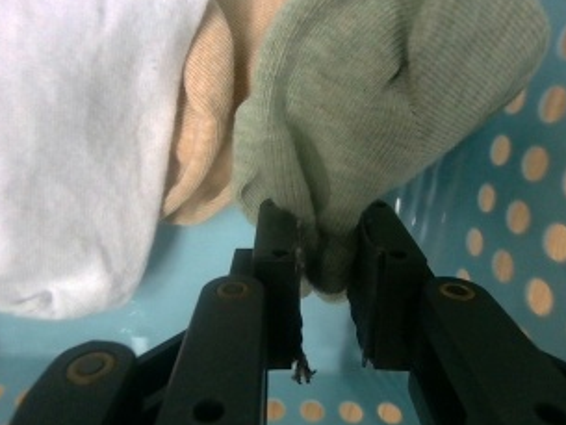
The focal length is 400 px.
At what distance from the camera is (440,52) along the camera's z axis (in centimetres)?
7.2

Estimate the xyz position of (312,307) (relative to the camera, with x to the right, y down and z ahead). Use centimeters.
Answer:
(1.2, 3.7, 15.9)

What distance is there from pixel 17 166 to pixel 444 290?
0.104 metres

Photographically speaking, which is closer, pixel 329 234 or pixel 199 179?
pixel 329 234

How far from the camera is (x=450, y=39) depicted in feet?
0.235

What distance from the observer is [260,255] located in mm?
78

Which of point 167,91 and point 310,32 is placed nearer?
point 310,32

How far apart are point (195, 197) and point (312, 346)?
82 mm

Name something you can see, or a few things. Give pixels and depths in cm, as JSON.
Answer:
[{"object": "soft pale green sock", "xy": [372, 106], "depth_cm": 7.8}, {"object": "blue plastic basket", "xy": [539, 229], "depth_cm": 10.2}]

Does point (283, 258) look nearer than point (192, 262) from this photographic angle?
Yes

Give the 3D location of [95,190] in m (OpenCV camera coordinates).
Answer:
(-0.052, -0.006, 0.112)

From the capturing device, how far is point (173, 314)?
0.521 ft

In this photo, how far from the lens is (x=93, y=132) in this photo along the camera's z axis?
0.344 ft

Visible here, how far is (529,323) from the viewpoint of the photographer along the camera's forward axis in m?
0.104

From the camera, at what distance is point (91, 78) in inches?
3.88

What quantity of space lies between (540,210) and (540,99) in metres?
0.028

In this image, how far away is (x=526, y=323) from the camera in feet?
0.346

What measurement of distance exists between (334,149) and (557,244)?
60mm
